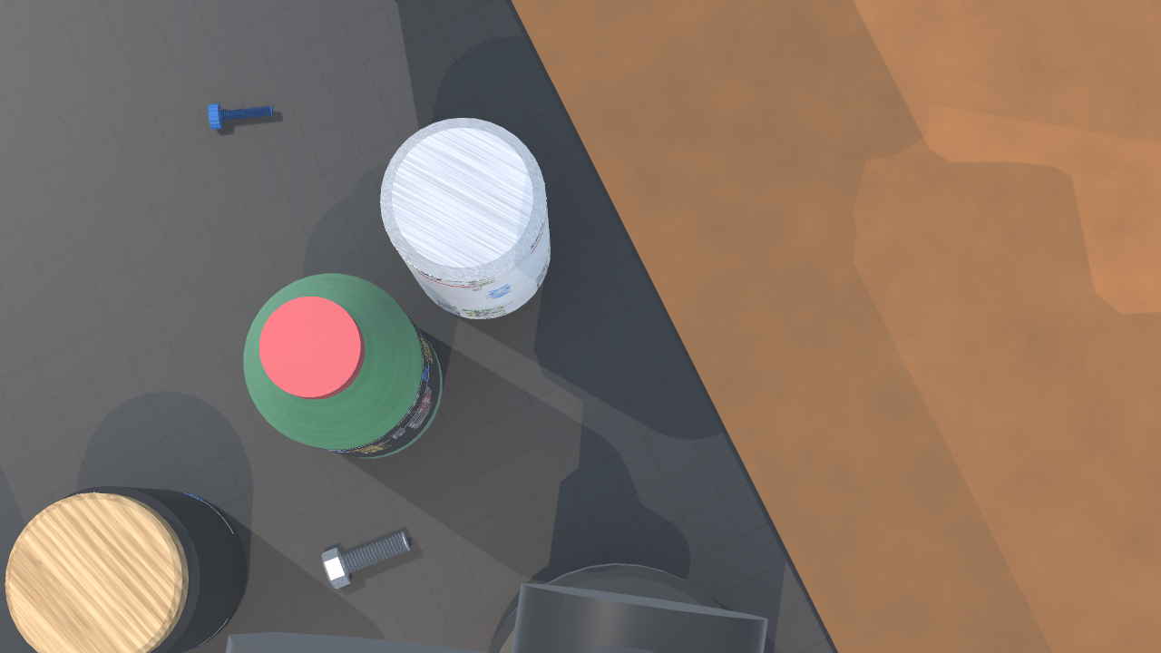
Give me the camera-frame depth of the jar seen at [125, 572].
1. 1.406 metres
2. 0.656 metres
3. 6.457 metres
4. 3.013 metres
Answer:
2
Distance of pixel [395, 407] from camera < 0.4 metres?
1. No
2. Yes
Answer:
1
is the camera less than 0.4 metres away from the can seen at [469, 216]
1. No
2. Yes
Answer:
1
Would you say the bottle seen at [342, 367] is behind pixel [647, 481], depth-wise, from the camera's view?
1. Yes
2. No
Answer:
2
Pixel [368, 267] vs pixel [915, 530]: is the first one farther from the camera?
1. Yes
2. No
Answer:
2
